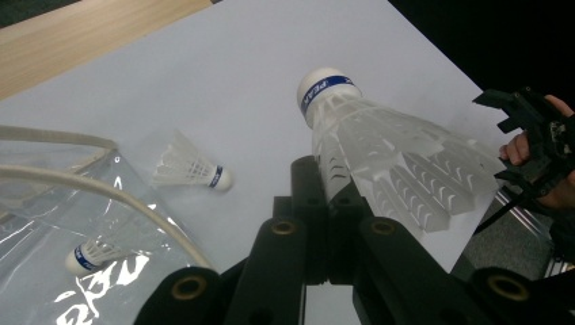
Range to the surface at x=175, y=172?
[1] 32 cm
[2] 67 cm
[3] 139 cm
Answer: 1
What's the z-distance of the surface at x=35, y=270 from the camera?
[1] 27 cm
[2] 42 cm
Answer: 1
Depth reading at the bag at x=54, y=203?
[1] 6 cm
[2] 14 cm
[3] 61 cm
[4] 29 cm
Answer: 4
If I'm looking through this camera, how far away is the surface at x=549, y=210?
[1] 9 cm
[2] 20 cm
[3] 87 cm
[4] 42 cm
Answer: 4
Is the surface at x=198, y=76 further away from the camera than the surface at x=109, y=133?
[1] No
[2] Yes
Answer: 2
